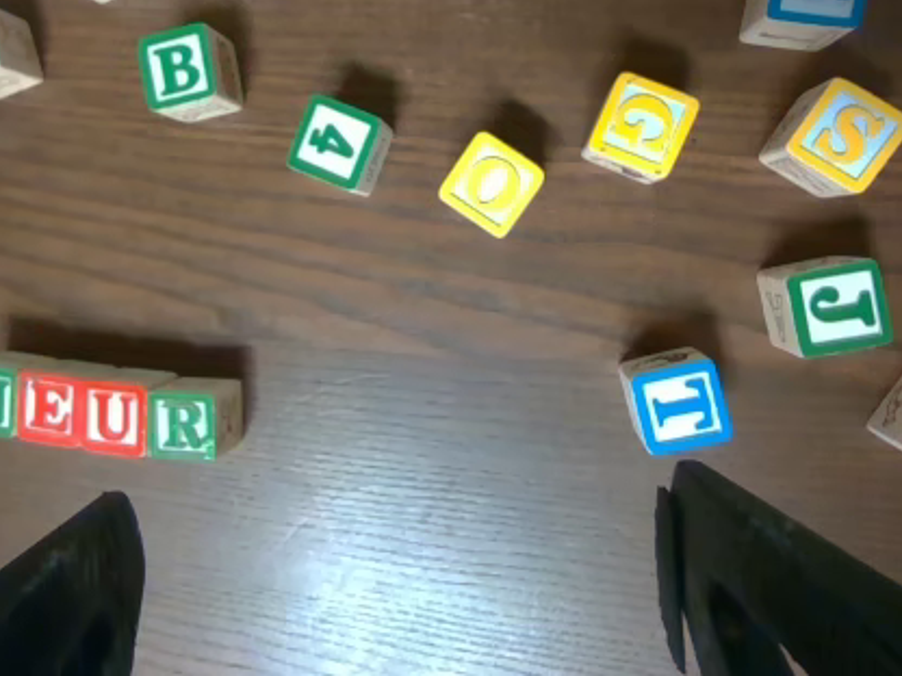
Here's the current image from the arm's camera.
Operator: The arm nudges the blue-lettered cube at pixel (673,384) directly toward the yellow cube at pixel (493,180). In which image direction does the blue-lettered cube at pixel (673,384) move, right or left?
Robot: Left.
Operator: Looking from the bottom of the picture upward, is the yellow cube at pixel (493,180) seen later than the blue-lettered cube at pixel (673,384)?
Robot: Yes.
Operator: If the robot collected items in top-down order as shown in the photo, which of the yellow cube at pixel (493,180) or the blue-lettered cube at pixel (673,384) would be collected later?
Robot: The blue-lettered cube.
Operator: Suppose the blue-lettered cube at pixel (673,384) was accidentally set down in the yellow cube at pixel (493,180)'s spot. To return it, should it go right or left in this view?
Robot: Right.
